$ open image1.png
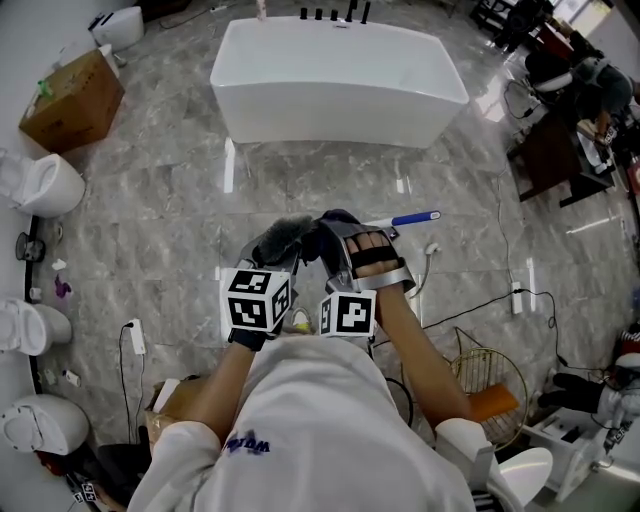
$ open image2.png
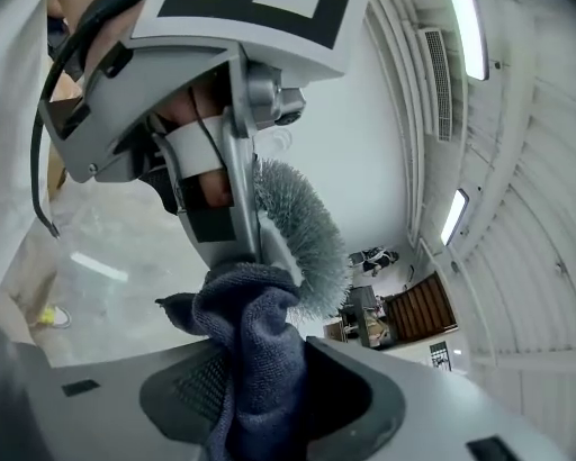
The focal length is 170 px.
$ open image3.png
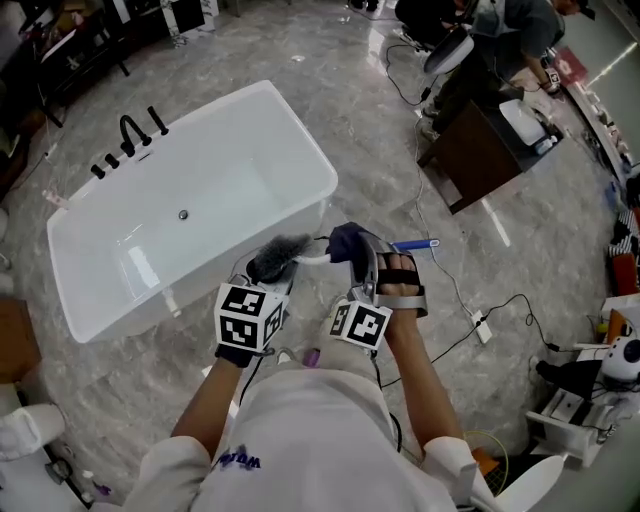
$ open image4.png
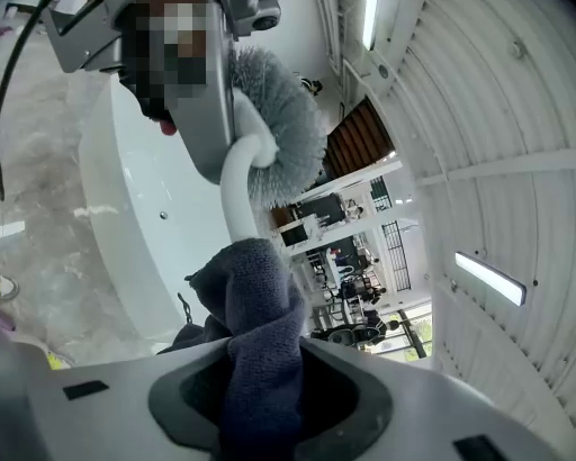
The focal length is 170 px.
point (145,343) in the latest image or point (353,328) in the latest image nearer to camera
point (145,343) in the latest image
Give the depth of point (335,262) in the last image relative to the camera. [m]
3.48
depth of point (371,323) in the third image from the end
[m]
2.92
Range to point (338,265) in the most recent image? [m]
3.49
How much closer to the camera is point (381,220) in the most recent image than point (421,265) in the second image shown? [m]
1.00
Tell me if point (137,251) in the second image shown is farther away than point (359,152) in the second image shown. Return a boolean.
False
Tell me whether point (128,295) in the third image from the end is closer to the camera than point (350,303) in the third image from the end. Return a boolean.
True
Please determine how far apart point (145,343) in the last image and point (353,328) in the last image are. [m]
2.94
